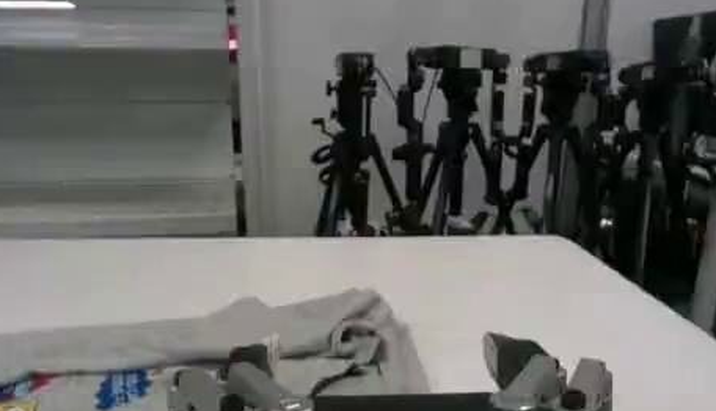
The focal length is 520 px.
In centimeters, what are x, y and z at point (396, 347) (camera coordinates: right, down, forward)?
(3.1, 11.4, 41.1)

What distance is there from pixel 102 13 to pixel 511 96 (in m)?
1.19

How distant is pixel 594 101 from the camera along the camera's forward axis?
1287 millimetres

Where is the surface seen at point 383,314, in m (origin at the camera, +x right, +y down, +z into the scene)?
(0.023, 0.095, 0.449)

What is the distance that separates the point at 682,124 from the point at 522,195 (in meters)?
0.44

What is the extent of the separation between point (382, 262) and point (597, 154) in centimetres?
90.6

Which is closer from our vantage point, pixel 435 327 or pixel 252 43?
pixel 435 327

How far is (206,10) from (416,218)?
2.544 feet

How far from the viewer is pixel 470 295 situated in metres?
0.52

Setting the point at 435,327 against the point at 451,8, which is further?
the point at 451,8

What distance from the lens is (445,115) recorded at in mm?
1597

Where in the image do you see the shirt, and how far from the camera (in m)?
[101,389], 0.359 m

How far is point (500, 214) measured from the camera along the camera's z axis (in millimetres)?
1400

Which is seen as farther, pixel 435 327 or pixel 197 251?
pixel 197 251

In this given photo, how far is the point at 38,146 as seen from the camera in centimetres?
137.9

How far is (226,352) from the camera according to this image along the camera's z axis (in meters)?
0.40

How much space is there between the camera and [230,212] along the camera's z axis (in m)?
1.10

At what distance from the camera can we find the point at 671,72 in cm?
126.9
